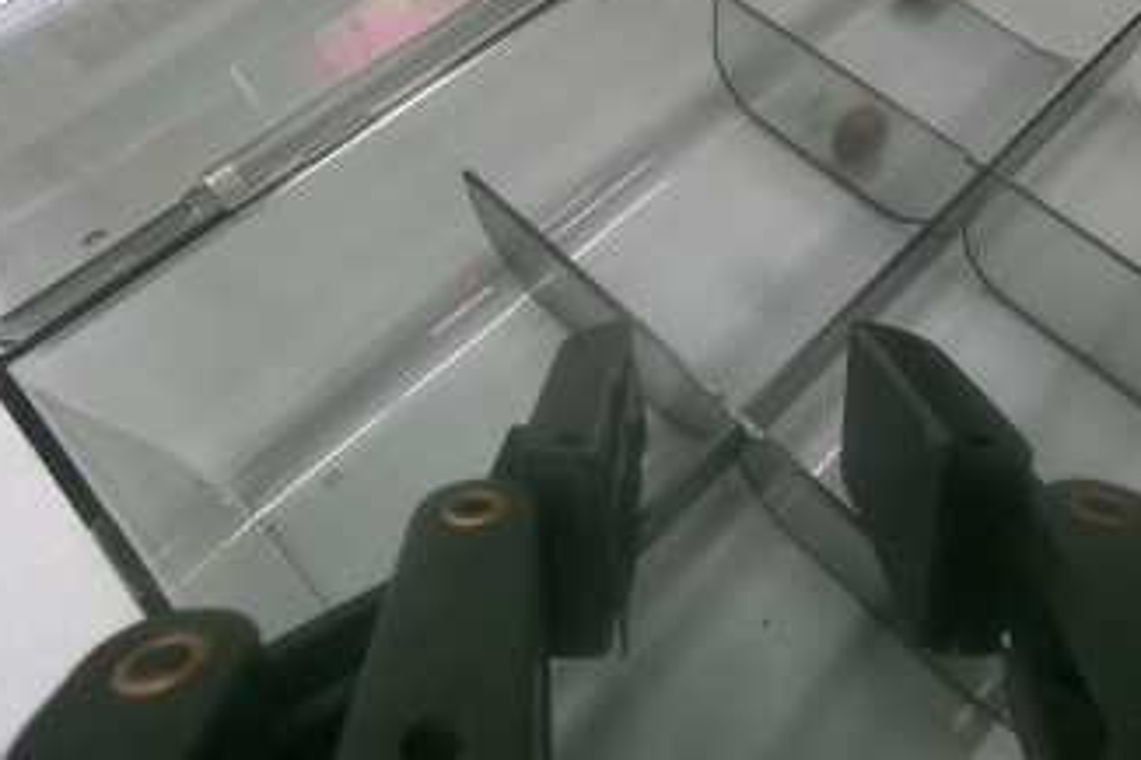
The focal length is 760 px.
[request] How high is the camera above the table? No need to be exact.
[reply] 0.12 meters.
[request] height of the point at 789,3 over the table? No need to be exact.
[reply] 0.00 meters.
